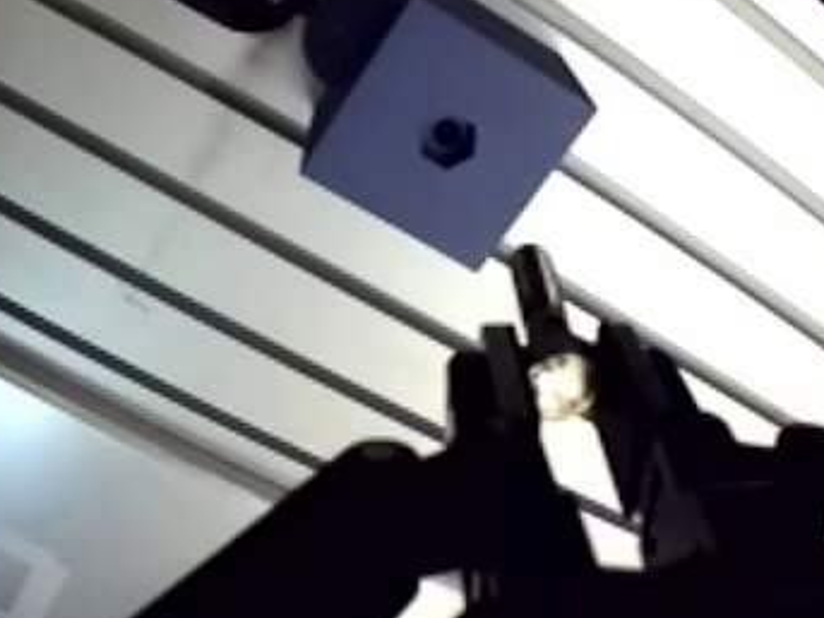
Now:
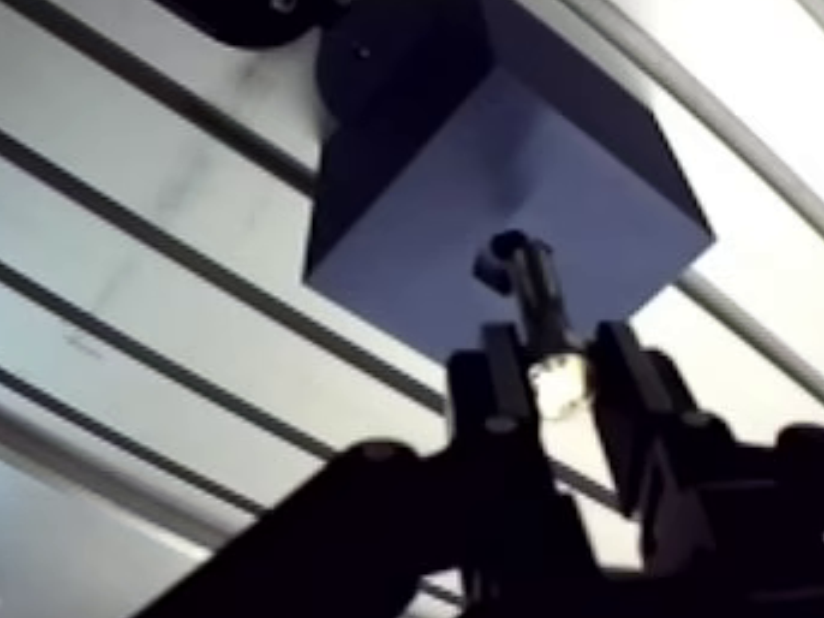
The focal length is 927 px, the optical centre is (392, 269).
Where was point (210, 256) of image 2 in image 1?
[235, 209]
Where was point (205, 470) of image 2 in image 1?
[243, 413]
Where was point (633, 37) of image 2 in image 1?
[538, 0]
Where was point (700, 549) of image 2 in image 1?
on the gripper
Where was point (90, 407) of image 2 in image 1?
[144, 361]
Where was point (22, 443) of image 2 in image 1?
[87, 402]
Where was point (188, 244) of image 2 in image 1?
[218, 201]
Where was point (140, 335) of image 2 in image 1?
[183, 287]
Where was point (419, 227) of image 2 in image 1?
[378, 121]
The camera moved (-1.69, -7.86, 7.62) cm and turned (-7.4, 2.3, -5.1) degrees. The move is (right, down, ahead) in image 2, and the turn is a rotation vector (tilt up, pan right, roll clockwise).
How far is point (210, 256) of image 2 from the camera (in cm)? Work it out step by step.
Same point in image 1: (235, 209)
Lens distortion: small
Without the rotation = (235, 209) rotated by (7.4, -2.3, 5.1) degrees = (205, 70)
Shift in y = 70 - 256 = -186 px
Pixels from centre = 70 - 269 = -199 px
Depth = (focal length * move down - pixels from centre * move ahead) / shift = (927 * (-7.86) - (-199) * 7.62) / (-186) = (-7286.22 - (-1516.38)) / (-186) = -5769.84 / (-186) = 31.0 cm
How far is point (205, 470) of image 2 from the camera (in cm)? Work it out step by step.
Same point in image 1: (243, 413)
Lens distortion: small
Without the rotation = (243, 413) rotated by (7.4, -2.3, 5.1) degrees = (199, 278)
Shift in y = 278 - 470 = -192 px
Pixels from centre = 278 - 269 = 9 px
Depth = (focal length * move down - pixels from centre * move ahead) / shift = (927 * (-7.86) - 9 * 7.62) / (-192) = (-7286.22 - 68.58) / (-192) = -7354.8 / (-192) = 38.3 cm
